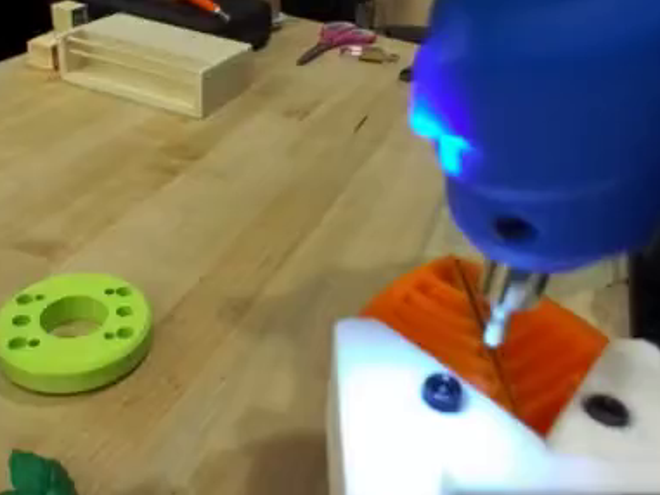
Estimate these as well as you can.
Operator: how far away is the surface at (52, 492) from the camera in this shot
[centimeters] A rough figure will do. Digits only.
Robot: 27
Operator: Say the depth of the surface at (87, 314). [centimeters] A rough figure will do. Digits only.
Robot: 39
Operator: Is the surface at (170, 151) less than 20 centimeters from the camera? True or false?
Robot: false
